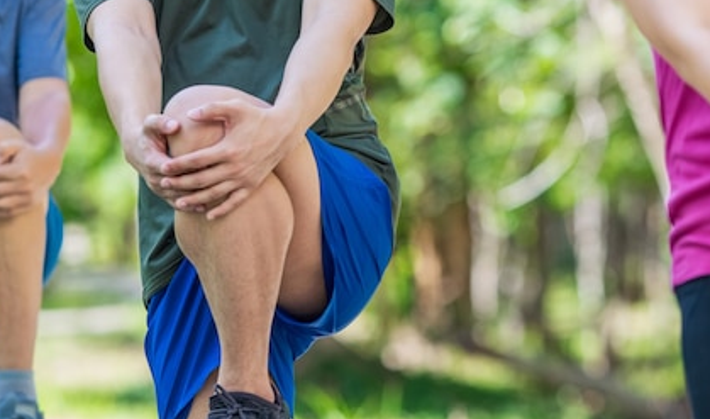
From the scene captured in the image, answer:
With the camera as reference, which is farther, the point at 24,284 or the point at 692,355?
the point at 24,284

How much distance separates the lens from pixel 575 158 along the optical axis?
1152 inches

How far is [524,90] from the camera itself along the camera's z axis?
28.1 meters

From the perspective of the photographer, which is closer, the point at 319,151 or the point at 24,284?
the point at 319,151

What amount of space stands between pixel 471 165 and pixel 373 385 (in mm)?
5499

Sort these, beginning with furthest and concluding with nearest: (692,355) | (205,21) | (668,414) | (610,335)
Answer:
(610,335) > (668,414) > (205,21) > (692,355)

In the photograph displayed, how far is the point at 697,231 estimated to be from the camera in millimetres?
5173

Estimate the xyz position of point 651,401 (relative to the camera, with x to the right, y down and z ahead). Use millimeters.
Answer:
(3044, 1966, 33261)

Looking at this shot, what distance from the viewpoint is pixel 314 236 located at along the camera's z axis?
230 inches

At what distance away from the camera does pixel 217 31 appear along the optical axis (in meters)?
6.20

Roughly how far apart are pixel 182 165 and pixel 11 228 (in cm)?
238

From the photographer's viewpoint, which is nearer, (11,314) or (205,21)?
(205,21)

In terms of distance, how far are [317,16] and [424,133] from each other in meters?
26.2

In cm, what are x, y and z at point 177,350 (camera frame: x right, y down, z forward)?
(-34, 27, 624)

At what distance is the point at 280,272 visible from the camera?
558 centimetres

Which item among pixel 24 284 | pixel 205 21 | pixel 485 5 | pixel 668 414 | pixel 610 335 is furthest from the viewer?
pixel 610 335

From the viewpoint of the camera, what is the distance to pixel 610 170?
1156 inches

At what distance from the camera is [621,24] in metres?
23.9

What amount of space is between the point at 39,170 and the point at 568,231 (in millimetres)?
45173

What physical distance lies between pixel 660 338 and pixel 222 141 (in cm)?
3818

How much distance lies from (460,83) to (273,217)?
2514 centimetres

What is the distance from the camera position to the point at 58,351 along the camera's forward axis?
160ft

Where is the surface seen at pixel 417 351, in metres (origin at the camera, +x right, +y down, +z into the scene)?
(0.80, 1.81, 41.20)
